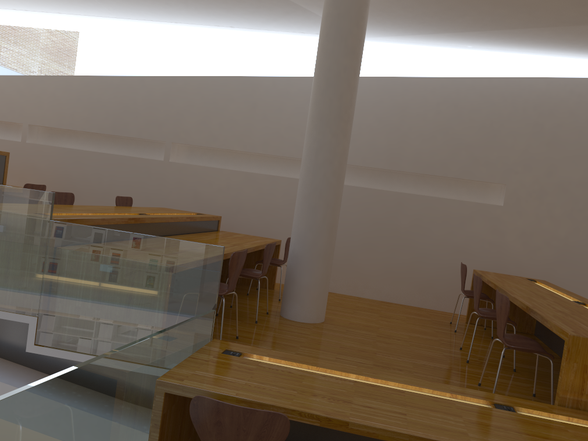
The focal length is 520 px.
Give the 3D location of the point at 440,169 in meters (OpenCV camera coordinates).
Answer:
(1.80, -0.63, 6.32)

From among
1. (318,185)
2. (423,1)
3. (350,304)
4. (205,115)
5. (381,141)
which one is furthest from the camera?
(205,115)

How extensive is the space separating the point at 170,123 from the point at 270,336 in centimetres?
393

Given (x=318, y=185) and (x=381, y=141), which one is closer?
(x=318, y=185)

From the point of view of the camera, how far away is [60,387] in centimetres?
177

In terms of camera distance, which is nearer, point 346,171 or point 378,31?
point 378,31

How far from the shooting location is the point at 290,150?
6.66 m

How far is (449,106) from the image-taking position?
6.29m

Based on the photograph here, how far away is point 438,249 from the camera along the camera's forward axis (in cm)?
633

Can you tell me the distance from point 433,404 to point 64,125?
6561 millimetres

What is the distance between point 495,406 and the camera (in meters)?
2.57

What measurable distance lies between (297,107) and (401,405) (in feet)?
16.0

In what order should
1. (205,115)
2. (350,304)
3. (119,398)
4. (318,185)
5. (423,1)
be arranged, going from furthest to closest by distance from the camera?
(205,115) → (350,304) → (423,1) → (318,185) → (119,398)

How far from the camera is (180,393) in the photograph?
2.26 metres

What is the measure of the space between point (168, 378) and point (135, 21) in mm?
6135

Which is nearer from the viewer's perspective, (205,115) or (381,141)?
(381,141)

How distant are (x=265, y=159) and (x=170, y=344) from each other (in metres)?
4.66

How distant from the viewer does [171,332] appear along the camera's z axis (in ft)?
8.24

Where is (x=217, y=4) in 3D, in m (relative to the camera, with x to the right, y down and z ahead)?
(-0.91, -2.58, 6.17)

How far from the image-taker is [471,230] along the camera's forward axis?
20.5 ft

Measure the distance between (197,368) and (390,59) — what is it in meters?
5.18

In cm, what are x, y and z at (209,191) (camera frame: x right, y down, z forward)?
(-113, -39, 687)

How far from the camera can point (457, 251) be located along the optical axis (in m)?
6.29
